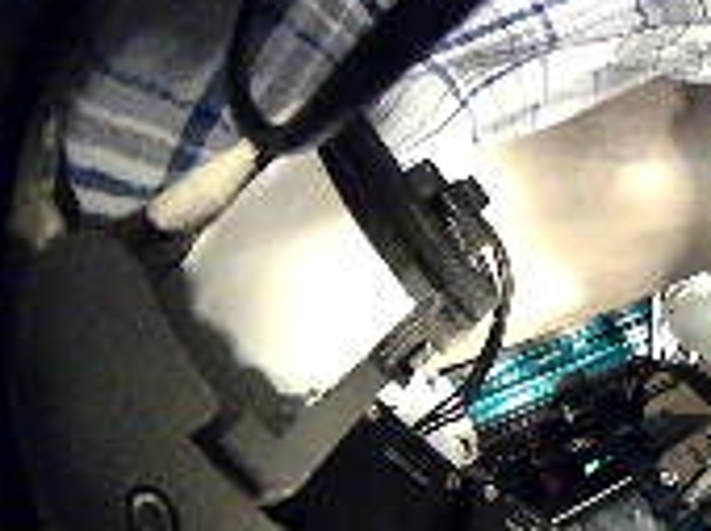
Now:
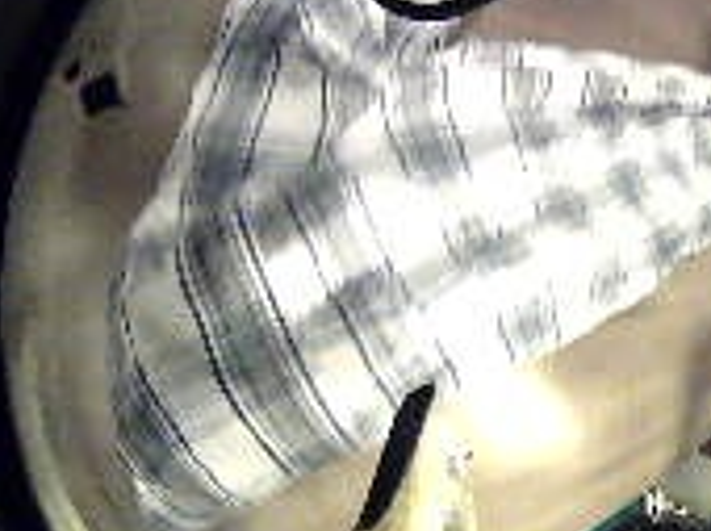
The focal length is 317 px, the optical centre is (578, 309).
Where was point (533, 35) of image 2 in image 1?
out of view
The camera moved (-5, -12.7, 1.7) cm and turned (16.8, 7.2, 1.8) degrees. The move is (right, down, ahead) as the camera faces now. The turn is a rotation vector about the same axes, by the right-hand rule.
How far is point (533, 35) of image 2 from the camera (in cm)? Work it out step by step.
Match in image 1: out of view, so can't triangulate
Estimated depth ≈ 18.1 cm
